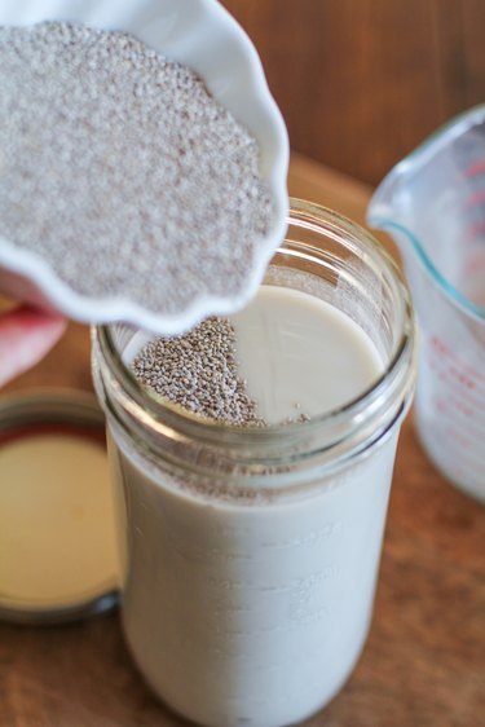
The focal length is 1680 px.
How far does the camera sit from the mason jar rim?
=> approximately 427 millimeters
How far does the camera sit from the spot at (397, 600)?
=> approximately 569 millimeters
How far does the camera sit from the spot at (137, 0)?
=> approximately 447 millimeters
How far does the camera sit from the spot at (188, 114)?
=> approximately 444 millimeters
